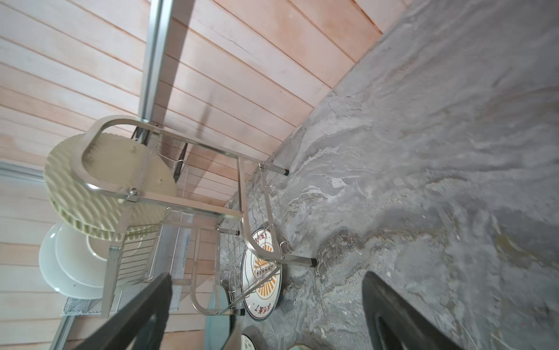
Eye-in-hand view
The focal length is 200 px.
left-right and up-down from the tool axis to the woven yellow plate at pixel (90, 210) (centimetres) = left by 24.3 and down by 7.4
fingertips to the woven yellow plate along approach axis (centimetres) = 15.1
